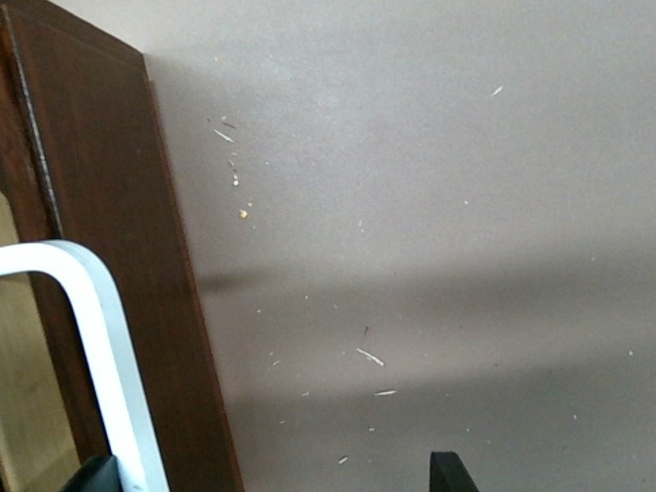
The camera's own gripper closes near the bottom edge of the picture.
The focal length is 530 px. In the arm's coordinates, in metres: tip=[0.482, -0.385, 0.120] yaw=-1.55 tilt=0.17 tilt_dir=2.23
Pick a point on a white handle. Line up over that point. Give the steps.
White handle: at (96, 360)
Spot straight below the gripper: (323, 339)
Error right in the image: about -0.038 m
Error up in the image: about 0.046 m (as if seen from straight overhead; perspective puts the point's pixel below the landing spot)
Image right, in the arm's axes = (cos(yaw), sin(yaw)) = (cos(-1.55), sin(-1.55)) = (0.021, -1.000)
Image up, in the arm's axes = (-sin(yaw), cos(yaw)) = (1.000, 0.021)
Move = error right * image right + error up * image up = -0.038 * (0.021, -1.000) + 0.046 * (1.000, 0.021) = (0.045, 0.039) m
Goal = tip + move = (0.482, -0.385) + (0.045, 0.039) = (0.527, -0.346) m
Length of the move = sqrt(0.045^2 + 0.039^2) = 0.060 m
Lined up already (within 0.02 m)? 0.060 >= 0.02, so no
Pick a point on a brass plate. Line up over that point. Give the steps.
Brass plate: at (2, 346)
Spot straight below the gripper: (323, 339)
Error right in the image: about -0.069 m
Error up in the image: about 0.046 m
Image right, in the arm's axes = (cos(yaw), sin(yaw)) = (cos(-1.55), sin(-1.55)) = (0.021, -1.000)
Image up, in the arm's axes = (-sin(yaw), cos(yaw)) = (1.000, 0.021)
Move = error right * image right + error up * image up = -0.069 * (0.021, -1.000) + 0.046 * (1.000, 0.021) = (0.045, 0.070) m
Goal = tip + move = (0.482, -0.385) + (0.045, 0.070) = (0.527, -0.315) m
Length of the move = sqrt(0.045^2 + 0.070^2) = 0.083 m
Lined up already (within 0.02 m)? 0.083 >= 0.02, so no
